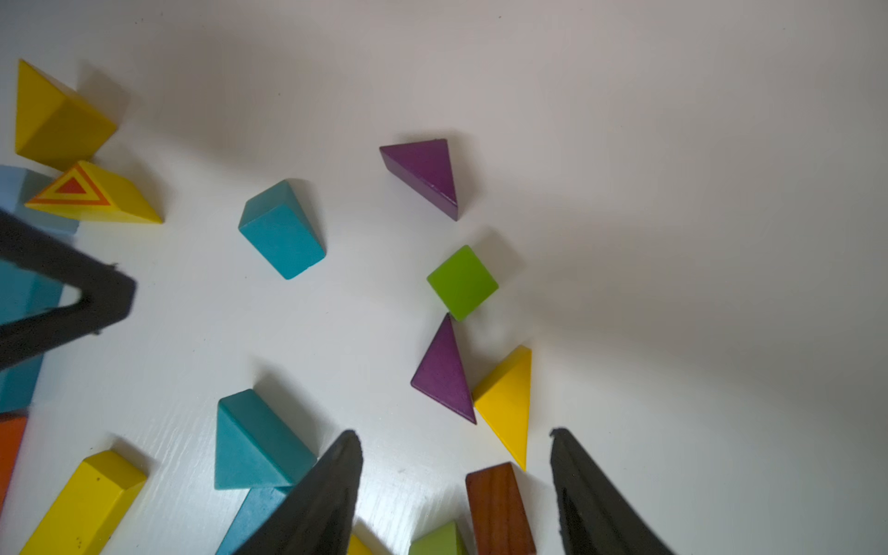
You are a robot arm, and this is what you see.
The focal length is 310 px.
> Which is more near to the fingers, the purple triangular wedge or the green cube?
the green cube
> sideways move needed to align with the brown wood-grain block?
right 0.027 m
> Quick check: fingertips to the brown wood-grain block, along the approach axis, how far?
roughly 0.037 m
